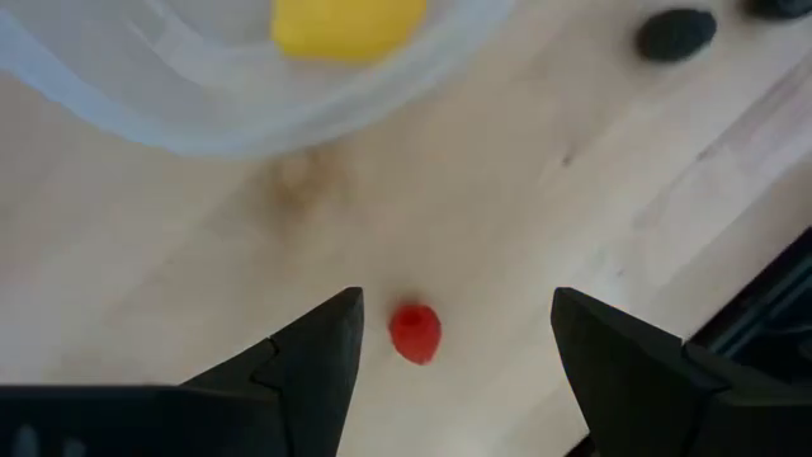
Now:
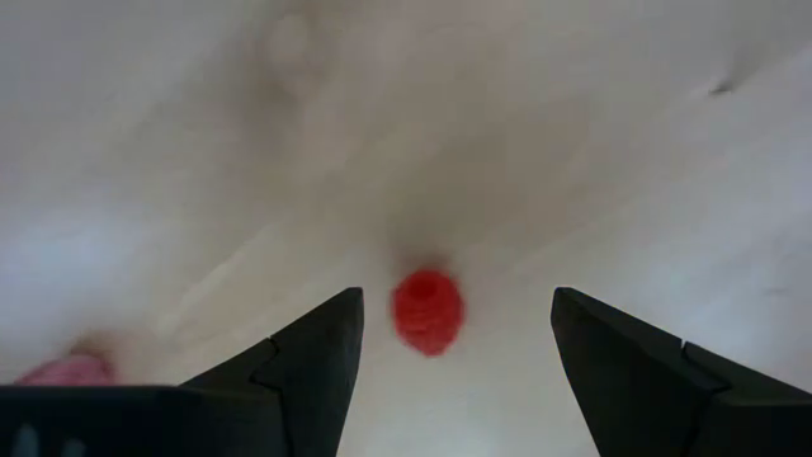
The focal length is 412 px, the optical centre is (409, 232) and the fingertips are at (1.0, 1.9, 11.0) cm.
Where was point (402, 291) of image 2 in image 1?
[396, 321]
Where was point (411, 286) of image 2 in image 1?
[402, 317]
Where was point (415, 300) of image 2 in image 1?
[406, 326]
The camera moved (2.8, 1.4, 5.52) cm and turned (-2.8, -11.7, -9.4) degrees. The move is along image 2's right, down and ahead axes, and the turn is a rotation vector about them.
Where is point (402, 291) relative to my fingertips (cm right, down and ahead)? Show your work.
In image 1: (396, 321)
Lens distortion: small
Without the rotation = (396, 321) rotated by (2.8, 11.7, 9.4) degrees = (467, 305)
Shift in x = 467 - 402 = 65 px
Pixels from centre = 467 - 409 = 58 px
Depth = (focal length * move right - pixels from centre * move ahead) / shift = (412 * 2.8 - 58 * 5.52) / 65 = (1153.6 - 320.16) / 65 = 833.44 / 65 = 12.8 cm
Right of the camera = (x - centre x) * depth / focal length = (402 - 409) * 12.8 / 412 = -0.2 cm
Down from the camera = (y - centre y) * depth / focal length = (291 - 232) * 12.8 / 412 = 1.8 cm
From the fingertips = (right, down, depth) - fingertips = (-0.2, 1.8, 12.8) - (1.0, 1.9, 11.0) = (-1.2, -0.1, 1.8) cm
Between the fingers? no
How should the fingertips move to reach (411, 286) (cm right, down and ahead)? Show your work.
In image 1: (402, 317)
Lens distortion: small
Without the rotation = (402, 317) rotated by (2.8, 11.7, 9.4) degrees = (474, 302)
Shift in x = 474 - 411 = 63 px
Pixels from centre = 474 - 409 = 65 px
Depth = (focal length * move right - pixels from centre * move ahead) / shift = (412 * 2.8 - 65 * 5.52) / 63 = (1153.6 - 358.8) / 63 = 794.8 / 63 = 12.6 cm
Right of the camera = (x - centre x) * depth / focal length = (411 - 409) * 12.6 / 412 = 0.1 cm
Down from the camera = (y - centre y) * depth / focal length = (286 - 232) * 12.6 / 412 = 1.7 cm
From the fingertips = (right, down, depth) - fingertips = (0.1, 1.7, 12.6) - (1.0, 1.9, 11.0) = (-0.9, -0.2, 1.6) cm
Between the fingers? no
